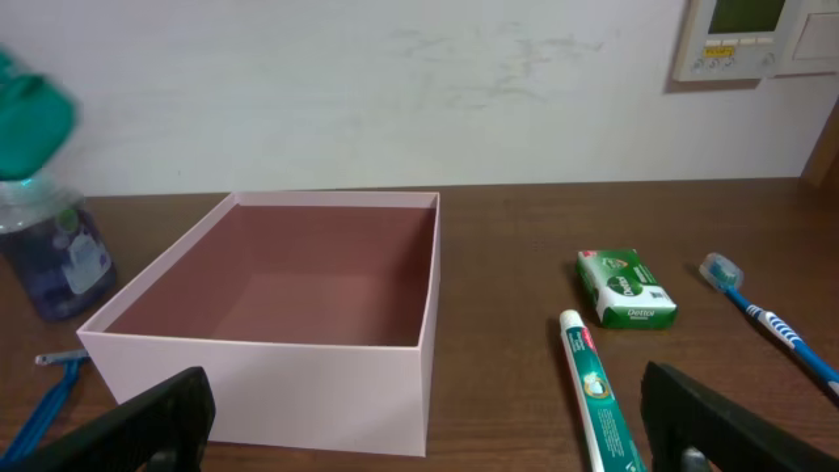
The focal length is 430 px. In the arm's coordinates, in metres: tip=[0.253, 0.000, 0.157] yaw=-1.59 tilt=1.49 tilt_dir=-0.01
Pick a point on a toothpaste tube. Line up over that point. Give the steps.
Toothpaste tube: at (612, 451)
Where the gripper would land: below the picture
Offset right in the picture ≈ 0.108 m
Offset up in the picture ≈ 0.086 m
Picture right, in the arm's axes = (cos(yaw), sin(yaw)) = (cos(-1.59), sin(-1.59)) = (-0.019, -1.000)
Picture up, in the arm's axes = (-sin(yaw), cos(yaw)) = (1.000, -0.019)
Move = offset right × picture right + offset up × picture up = 0.108 × (-0.019, -1.000) + 0.086 × (1.000, -0.019) = (0.084, -0.110) m
Target = tip + move = (0.253, 0.000) + (0.084, -0.110) = (0.337, -0.110) m
Distance to move = √(0.084² + (-0.110)²) = 0.138 m
Lined up already (within 0.02 m)? 0.138 ≥ 0.02, so no
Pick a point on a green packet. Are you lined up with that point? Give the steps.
Green packet: at (636, 307)
Where the gripper would land: below the picture
Offset right in the picture ≈ 0.171 m
Offset up in the picture ≈ 0.202 m
Picture right, in the arm's axes = (cos(yaw), sin(yaw)) = (cos(-1.59), sin(-1.59)) = (-0.019, -1.000)
Picture up, in the arm's axes = (-sin(yaw), cos(yaw)) = (1.000, -0.019)
Move = offset right × picture right + offset up × picture up = 0.171 × (-0.019, -1.000) + 0.202 × (1.000, -0.019) = (0.199, -0.175) m
Target = tip + move = (0.253, 0.000) + (0.199, -0.175) = (0.452, -0.175) m
Distance to move = √(0.199² + (-0.175)²) = 0.265 m
Lined up (within 0.02 m)? 0.265 ≥ 0.02, so no
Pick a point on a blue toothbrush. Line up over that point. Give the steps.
Blue toothbrush: at (721, 273)
Where the gripper would land: below the picture
Offset right in the picture ≈ 0.276 m
Offset up in the picture ≈ 0.259 m
Picture right, in the arm's axes = (cos(yaw), sin(yaw)) = (cos(-1.59), sin(-1.59)) = (-0.019, -1.000)
Picture up, in the arm's axes = (-sin(yaw), cos(yaw)) = (1.000, -0.019)
Move = offset right × picture right + offset up × picture up = 0.276 × (-0.019, -1.000) + 0.259 × (1.000, -0.019) = (0.254, -0.281) m
Target = tip + move = (0.253, 0.000) + (0.254, -0.281) = (0.507, -0.281) m
Distance to move = √(0.254² + (-0.281)²) = 0.379 m
Lined up already (within 0.02 m)? 0.379 ≥ 0.02, so no
